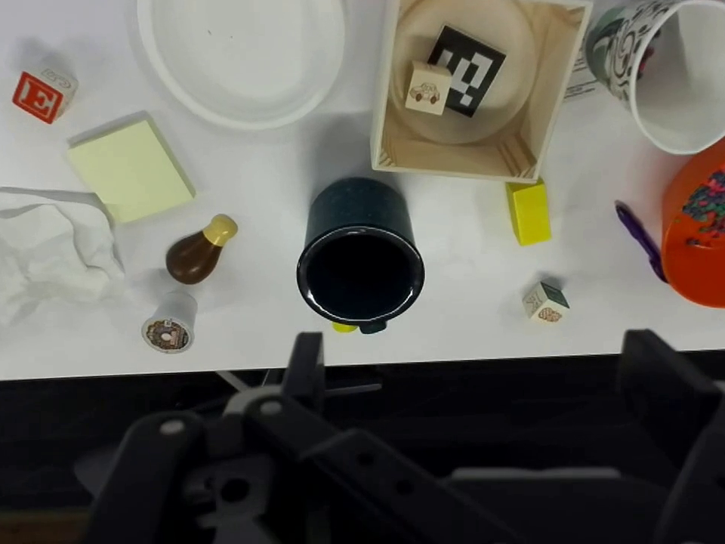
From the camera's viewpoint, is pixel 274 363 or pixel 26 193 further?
pixel 274 363

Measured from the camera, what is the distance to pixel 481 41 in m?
0.423

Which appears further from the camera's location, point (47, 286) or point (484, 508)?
point (47, 286)

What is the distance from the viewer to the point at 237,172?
1.621 feet

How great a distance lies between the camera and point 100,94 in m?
0.450

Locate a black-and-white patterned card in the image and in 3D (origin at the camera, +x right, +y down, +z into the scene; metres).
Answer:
(472, 72), at (0.086, -0.157, 0.435)

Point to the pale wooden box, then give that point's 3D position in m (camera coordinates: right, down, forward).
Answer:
(458, 160), at (0.078, -0.091, 0.451)

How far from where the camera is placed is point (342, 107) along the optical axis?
0.460 metres

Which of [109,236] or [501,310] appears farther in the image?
[501,310]

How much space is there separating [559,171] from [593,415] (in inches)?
53.78

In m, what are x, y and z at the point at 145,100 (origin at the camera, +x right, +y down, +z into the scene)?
(-0.176, -0.139, 0.454)

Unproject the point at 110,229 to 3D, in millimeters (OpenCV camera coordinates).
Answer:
(-230, -39, 511)

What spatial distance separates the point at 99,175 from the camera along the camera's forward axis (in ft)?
1.583

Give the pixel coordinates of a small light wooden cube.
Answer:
(427,88)

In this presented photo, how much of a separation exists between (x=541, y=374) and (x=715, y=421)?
5.092 feet

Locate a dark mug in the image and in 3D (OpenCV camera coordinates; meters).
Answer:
(359, 258), at (-0.002, -0.013, 0.502)

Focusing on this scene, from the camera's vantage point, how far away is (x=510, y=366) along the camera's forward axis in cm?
155.2

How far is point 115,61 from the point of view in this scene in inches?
17.13

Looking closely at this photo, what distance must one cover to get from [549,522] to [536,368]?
1.560 m

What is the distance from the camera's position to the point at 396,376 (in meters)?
1.580

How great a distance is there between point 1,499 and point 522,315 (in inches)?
87.88
